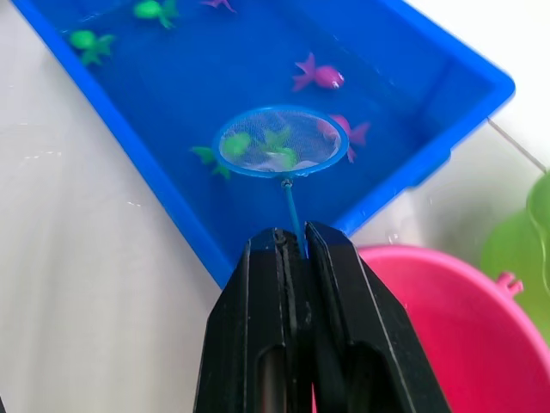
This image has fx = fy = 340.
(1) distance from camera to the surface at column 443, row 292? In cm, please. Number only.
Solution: 15.4
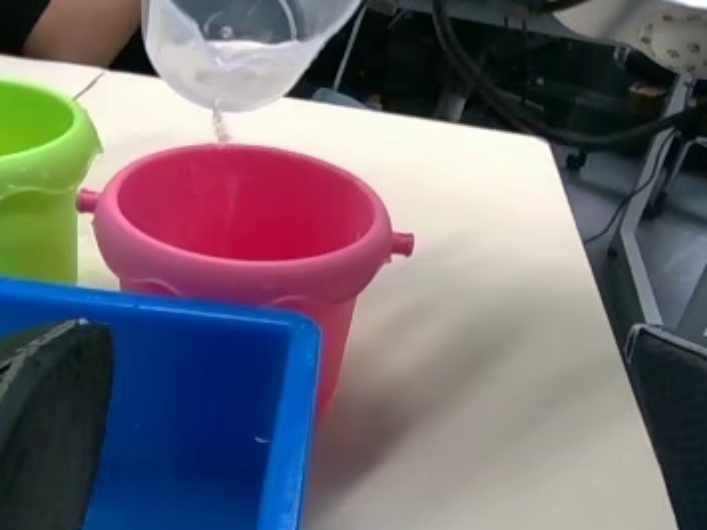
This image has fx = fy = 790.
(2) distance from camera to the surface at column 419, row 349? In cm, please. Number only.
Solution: 40.2
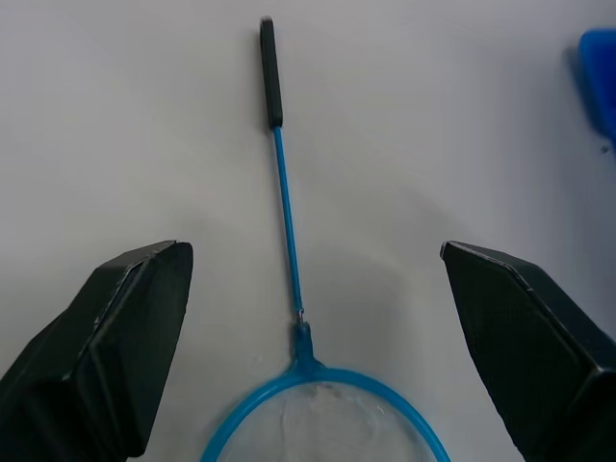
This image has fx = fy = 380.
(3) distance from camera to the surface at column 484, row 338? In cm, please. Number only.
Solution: 7.9
